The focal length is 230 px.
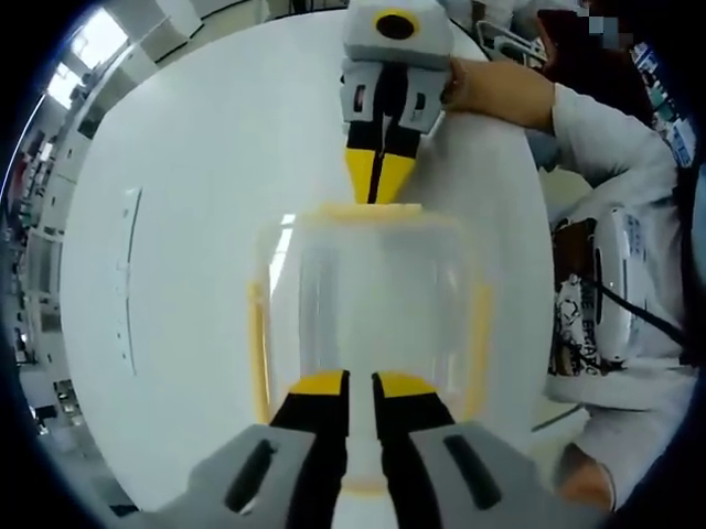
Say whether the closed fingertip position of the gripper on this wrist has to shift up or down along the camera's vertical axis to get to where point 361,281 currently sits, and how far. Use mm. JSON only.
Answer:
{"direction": "up", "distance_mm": 34}

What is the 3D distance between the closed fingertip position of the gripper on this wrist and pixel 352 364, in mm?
83

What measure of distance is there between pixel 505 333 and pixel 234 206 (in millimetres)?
311

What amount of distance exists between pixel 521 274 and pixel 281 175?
10.57 inches

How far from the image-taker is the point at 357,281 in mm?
205

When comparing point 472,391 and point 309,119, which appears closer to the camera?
point 472,391

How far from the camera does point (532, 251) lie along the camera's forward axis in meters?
0.200

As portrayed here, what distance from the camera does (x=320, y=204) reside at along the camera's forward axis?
0.215m

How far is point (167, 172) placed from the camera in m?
0.233

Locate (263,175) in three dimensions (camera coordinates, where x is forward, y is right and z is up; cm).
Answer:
(22.2, -10.1, 9.3)

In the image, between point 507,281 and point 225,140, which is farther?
point 225,140

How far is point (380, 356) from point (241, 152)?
10.52 inches

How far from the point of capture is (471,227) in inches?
8.10

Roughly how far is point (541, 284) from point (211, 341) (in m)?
0.362

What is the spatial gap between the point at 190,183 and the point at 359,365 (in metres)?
0.290

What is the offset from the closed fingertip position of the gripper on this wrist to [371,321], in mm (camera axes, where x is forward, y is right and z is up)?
(77, 14, 0)

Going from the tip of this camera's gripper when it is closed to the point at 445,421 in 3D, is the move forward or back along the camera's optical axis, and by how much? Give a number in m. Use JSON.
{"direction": "back", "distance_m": 0.067}

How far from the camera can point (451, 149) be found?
0.708 ft

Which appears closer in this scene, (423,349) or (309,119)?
(423,349)

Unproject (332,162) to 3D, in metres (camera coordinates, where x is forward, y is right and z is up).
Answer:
(0.219, -0.026, 0.102)

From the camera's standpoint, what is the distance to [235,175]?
22.4cm

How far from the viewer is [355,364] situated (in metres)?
0.197

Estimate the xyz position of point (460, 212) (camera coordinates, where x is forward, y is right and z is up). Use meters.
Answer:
(0.208, 0.100, 0.050)

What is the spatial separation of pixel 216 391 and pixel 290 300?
0.485ft

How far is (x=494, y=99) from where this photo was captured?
192 millimetres
